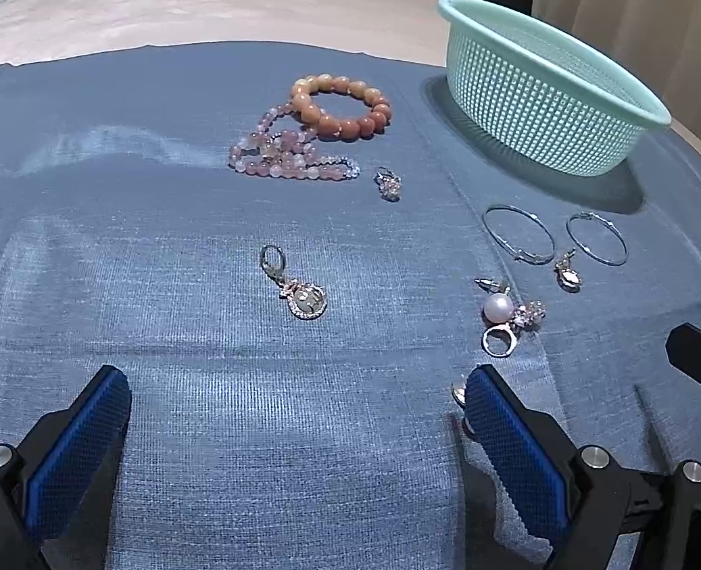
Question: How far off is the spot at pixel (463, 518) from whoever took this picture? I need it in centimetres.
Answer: approx. 10.7 centimetres

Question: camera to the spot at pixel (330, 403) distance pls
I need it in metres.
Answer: approx. 0.124 metres

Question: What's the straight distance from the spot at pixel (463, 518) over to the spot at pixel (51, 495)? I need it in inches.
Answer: approx. 4.2 inches

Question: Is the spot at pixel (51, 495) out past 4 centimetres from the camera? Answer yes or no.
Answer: yes

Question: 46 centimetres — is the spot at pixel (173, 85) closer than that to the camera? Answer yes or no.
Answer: yes

